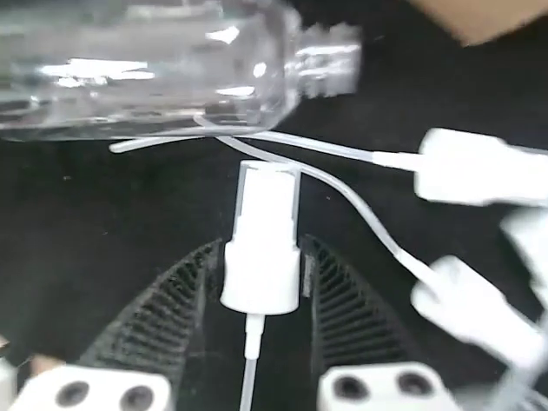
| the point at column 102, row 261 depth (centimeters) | 16.0 |
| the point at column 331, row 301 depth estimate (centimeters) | 10.6 |
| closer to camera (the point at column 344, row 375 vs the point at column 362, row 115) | point at column 344, row 375 |
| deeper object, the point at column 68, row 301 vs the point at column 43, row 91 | point at column 68, row 301 |
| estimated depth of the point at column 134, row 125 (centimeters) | 12.4 |
